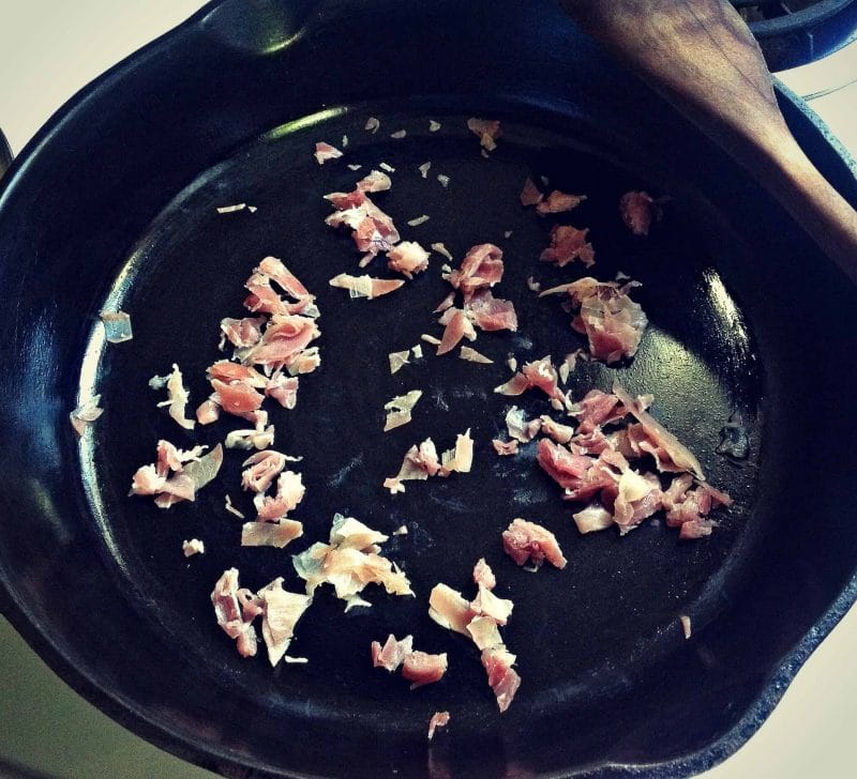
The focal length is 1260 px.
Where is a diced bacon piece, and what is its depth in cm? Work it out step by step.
Position in the image: (605, 318)
Edge pixels: (574, 281), (635, 353)
Size in pixels = √((635 − 574)² + (353 − 281)²) = 94 px
True size ≈ 3.2 cm
Depth = focal length × true size ÷ size in pixels = 1260 × 3.2 ÷ 94 = 42.9 cm
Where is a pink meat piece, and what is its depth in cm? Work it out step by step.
Position in the image: (232, 613)
Edge pixels: (221, 576), (247, 656)
Size in pixels = √((247 − 221)² + (656 − 576)²) = 84 px
True size ≈ 2.6 cm
Depth = focal length × true size ÷ size in pixels = 1260 × 2.6 ÷ 84 = 39.0 cm
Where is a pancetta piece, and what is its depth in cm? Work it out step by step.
Position in the image: (531, 544)
Edge pixels: (504, 531), (567, 561)
Size in pixels = √((567 − 504)² + (561 − 531)²) = 70 px
True size ≈ 2.2 cm
Depth = focal length × true size ÷ size in pixels = 1260 × 2.2 ÷ 70 = 39.6 cm
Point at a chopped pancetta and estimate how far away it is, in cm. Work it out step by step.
Position in the image: (350, 563)
Edge pixels: (295, 555), (406, 576)
Size in pixels = √((406 − 295)² + (576 − 555)²) = 113 px
True size ≈ 3.5 cm
Depth = focal length × true size ÷ size in pixels = 1260 × 3.5 ÷ 113 = 39.0 cm
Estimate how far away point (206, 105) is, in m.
0.45
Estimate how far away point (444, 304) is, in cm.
43.7
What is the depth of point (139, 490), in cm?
40.3
